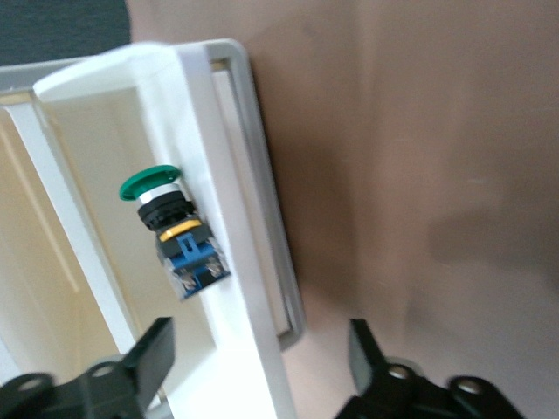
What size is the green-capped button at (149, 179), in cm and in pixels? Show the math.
Real span ≈ 3.8 cm
Edges: (119, 194), (175, 167)
Apparent span = √((175 − 119)² + (194 − 167)²) = 62 px
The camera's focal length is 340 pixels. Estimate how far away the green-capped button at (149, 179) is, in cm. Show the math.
Distance from the camera = focal length × real span / apparent span = 340 × 3.8 / 62 = 20.8 cm
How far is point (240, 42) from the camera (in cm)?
26.9
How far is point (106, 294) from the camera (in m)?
0.245
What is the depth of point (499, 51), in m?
0.118
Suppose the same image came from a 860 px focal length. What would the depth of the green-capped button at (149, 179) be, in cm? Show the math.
Distance from the camera = focal length × real span / apparent span = 860 × 3.8 / 62 = 52.7 cm
